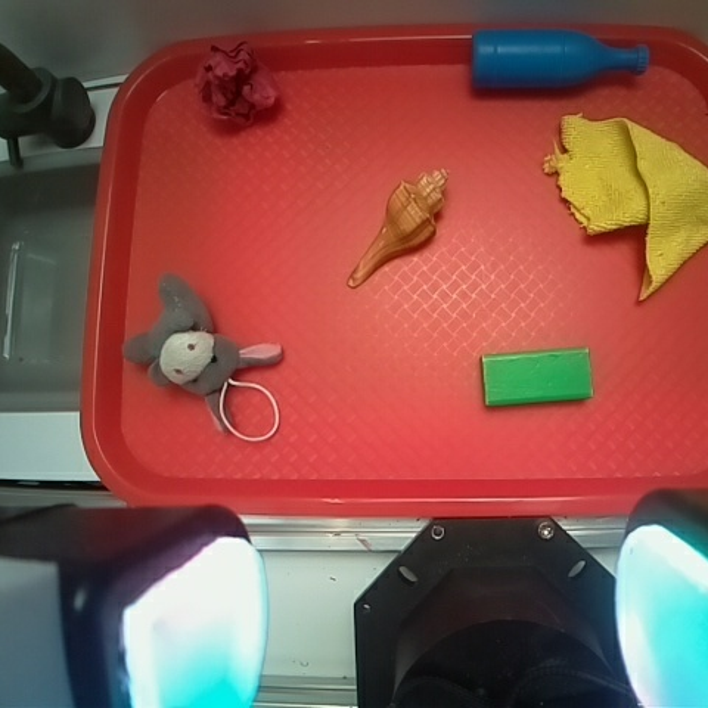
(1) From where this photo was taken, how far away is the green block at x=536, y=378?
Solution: The green block at x=536, y=378 sits about 27.7 cm away.
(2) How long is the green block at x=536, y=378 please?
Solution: Roughly 6.2 cm at its longest.
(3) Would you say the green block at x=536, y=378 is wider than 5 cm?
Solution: No.
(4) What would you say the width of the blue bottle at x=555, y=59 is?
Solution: About 3.3 cm.
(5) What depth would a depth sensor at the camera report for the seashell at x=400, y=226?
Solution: Maybe 27.9 cm.
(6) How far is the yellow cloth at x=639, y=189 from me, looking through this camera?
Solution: The camera is 27.6 cm from the yellow cloth at x=639, y=189.
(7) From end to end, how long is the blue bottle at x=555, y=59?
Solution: I'd guess 10.7 cm.
